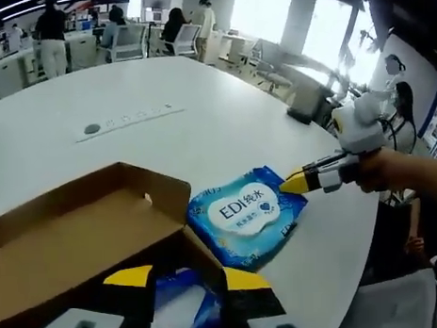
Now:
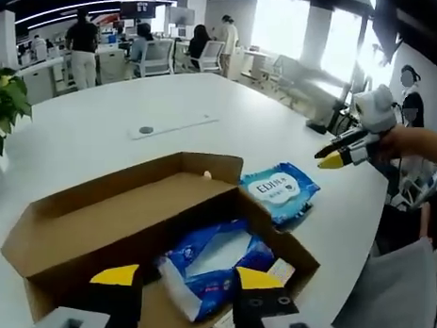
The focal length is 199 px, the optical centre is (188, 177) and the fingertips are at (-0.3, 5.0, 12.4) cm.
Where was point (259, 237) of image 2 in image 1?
[214, 294]
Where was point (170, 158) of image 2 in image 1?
[108, 171]
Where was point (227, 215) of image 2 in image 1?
[172, 261]
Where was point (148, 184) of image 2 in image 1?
[86, 205]
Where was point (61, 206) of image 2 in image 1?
out of view
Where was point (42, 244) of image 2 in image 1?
out of view
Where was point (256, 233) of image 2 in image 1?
[211, 287]
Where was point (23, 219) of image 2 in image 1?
out of view
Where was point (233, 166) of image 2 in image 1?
[177, 194]
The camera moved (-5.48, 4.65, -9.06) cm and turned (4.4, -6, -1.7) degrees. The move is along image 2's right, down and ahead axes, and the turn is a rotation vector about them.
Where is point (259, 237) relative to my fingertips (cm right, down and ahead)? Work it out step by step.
In image 1: (214, 294)
Lens distortion: too large to triangulate
Estimated depth ≈ 24.3 cm
Right of the camera ≈ 9.4 cm
Down from the camera ≈ 7.9 cm
Offset = (right, down, depth) - fingertips = (9.4, 7.9, 24.3) - (-0.3, 5.0, 12.4) = (9.7, 2.9, 11.9) cm
Would closing now pinch that exact spot? no
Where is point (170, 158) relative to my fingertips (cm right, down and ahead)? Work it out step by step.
In image 1: (108, 171)
Lens distortion: too large to triangulate
Estimated depth ≈ 37.4 cm
Right of the camera = (x - centre x) × depth / focal length = (170 - 188) × 37.4 / 199 = -3.4 cm
Down from the camera = (y - centre y) × depth / focal length = (158 - 177) × 37.4 / 199 = -3.6 cm
Offset = (right, down, depth) - fingertips = (-3.4, -3.6, 37.4) - (-0.3, 5.0, 12.4) = (-3.1, -8.6, 25.0) cm
Would closing now pinch that exact spot? no
